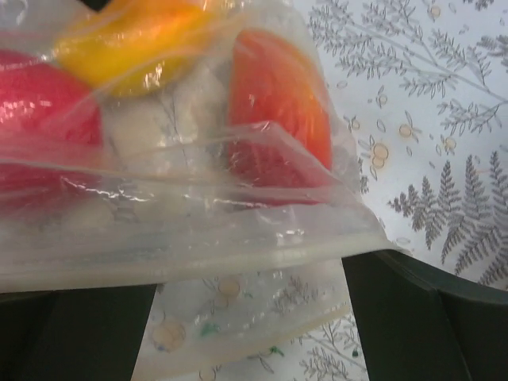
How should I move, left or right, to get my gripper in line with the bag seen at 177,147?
left
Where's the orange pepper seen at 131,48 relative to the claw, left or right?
left
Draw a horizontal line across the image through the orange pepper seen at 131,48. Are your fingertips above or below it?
below
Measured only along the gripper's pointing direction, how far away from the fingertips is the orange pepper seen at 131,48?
9.9 centimeters
